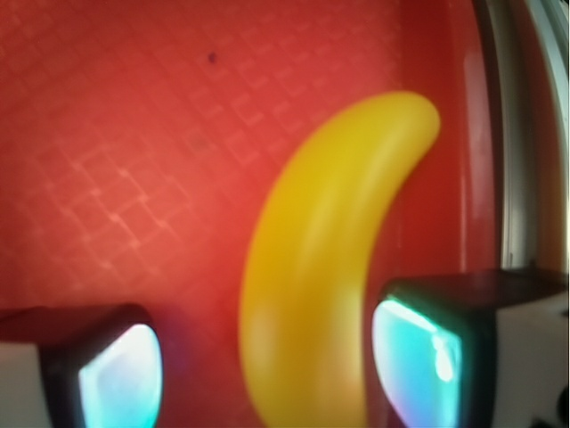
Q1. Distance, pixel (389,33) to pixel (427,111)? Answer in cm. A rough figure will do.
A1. About 4 cm apart.

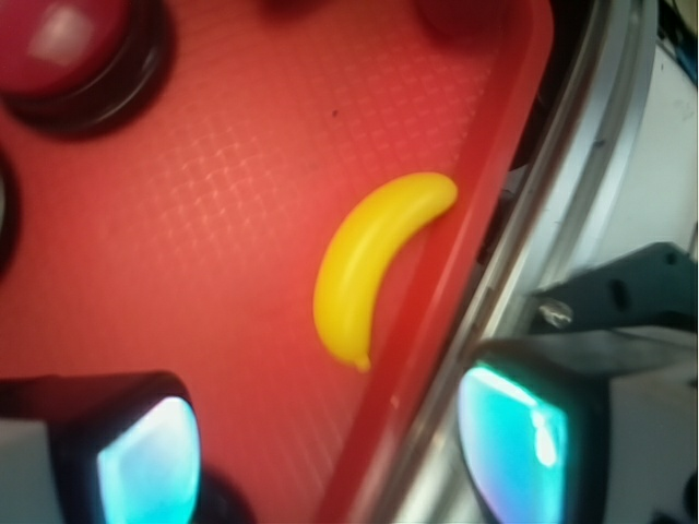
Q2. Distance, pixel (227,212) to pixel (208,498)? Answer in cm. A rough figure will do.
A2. About 12 cm apart.

